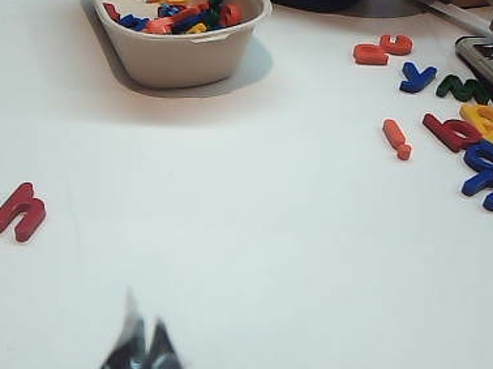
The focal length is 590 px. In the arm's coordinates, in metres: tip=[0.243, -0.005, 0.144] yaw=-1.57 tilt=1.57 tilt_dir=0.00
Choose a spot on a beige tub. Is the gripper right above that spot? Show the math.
Beige tub: pixel (170, 63)
Spot straight below the gripper: below the image
Offset right in the image ≈ -0.012 m
Offset up in the image ≈ 0.263 m
Image right, in the arm's axes = (cos(yaw), sin(yaw)) = (cos(-1.57), sin(-1.57)) = (0.001, -1.000)
Image up, in the arm's axes = (-sin(yaw), cos(yaw)) = (1.000, 0.001)
Move = offset right × image right + offset up × image up = -0.012 × (0.001, -1.000) + 0.263 × (1.000, 0.001) = (0.263, 0.012) m
Target = tip + move = (0.243, -0.005) + (0.263, 0.012) = (0.506, 0.007) m
Distance to move = √(0.263² + 0.012²) = 0.263 m
Lined up (within 0.02 m)? 0.263 ≥ 0.02, so no
